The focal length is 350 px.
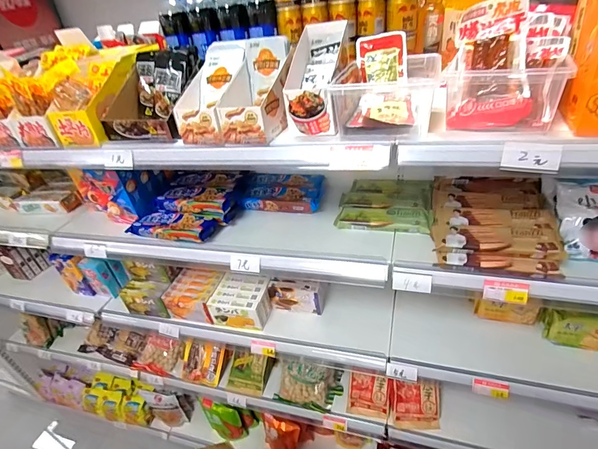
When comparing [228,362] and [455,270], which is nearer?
[455,270]

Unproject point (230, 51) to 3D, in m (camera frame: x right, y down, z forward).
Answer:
(-0.129, -0.328, 0.667)

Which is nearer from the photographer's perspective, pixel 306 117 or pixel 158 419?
pixel 306 117

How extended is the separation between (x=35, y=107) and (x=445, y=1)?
2.973ft

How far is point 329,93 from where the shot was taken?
1.830 feet

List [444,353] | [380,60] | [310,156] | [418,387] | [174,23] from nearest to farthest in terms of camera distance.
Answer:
1. [310,156]
2. [380,60]
3. [174,23]
4. [418,387]
5. [444,353]

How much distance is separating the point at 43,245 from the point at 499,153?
46.85 inches

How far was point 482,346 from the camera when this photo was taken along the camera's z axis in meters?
1.116

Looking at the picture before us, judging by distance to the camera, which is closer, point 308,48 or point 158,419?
point 308,48

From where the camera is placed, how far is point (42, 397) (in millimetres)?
1820

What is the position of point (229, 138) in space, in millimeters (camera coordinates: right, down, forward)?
(-121, -151, 615)

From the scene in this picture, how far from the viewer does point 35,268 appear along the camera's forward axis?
138.4cm

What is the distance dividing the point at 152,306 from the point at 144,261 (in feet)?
0.457

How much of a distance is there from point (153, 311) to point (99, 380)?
0.938 m

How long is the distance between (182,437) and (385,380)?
1057 mm

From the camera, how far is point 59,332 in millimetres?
1542

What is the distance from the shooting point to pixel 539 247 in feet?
1.922

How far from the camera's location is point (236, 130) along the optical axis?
602 mm

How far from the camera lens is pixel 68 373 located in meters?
1.743

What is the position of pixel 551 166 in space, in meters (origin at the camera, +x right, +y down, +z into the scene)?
(0.342, -0.079, 0.476)

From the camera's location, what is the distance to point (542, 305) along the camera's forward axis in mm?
828

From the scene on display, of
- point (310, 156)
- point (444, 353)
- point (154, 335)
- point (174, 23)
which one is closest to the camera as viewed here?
point (310, 156)

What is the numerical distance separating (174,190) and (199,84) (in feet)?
1.034
